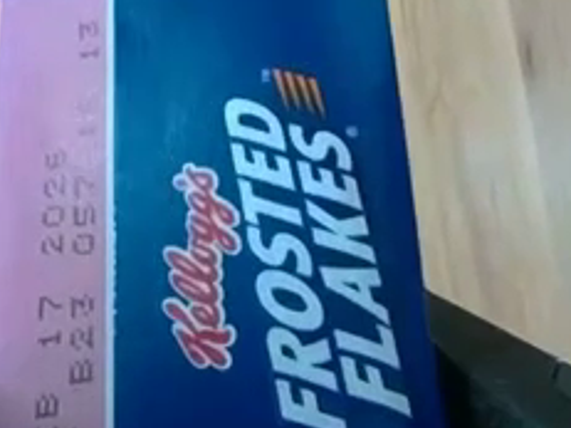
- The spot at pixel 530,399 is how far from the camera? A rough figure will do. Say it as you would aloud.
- seven centimetres
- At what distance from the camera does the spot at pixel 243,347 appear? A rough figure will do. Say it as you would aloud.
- eight centimetres
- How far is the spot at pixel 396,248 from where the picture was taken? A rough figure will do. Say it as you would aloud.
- eight centimetres
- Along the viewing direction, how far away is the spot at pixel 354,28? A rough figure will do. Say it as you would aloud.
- nine centimetres
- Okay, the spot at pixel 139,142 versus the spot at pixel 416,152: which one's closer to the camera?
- the spot at pixel 139,142
